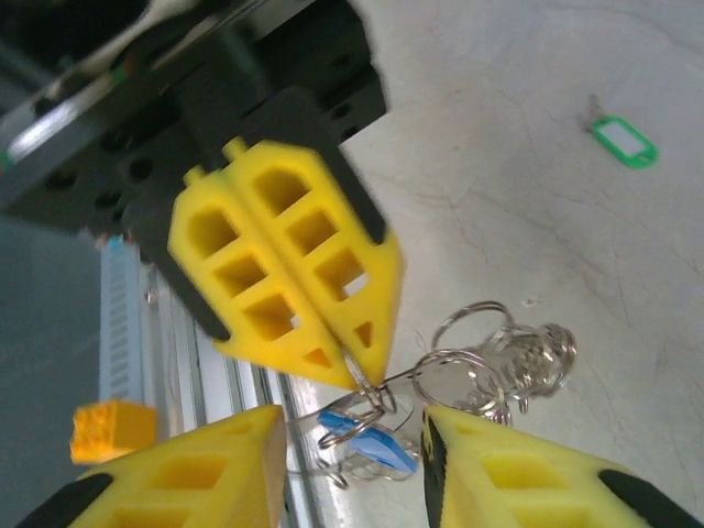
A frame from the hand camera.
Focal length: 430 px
Question: Where along the depth axis is the point at <356, 325>, counting from the camera? (Unit: m) Digits only.
Answer: 0.103

Question: Where along the depth axis is the point at <635, 432>, counting from the camera? (Unit: m) Digits only.
Answer: 0.222

Question: Where along the depth axis is the point at <59, 216>, counting from the camera? (Unit: m) Digits only.
Answer: 0.111

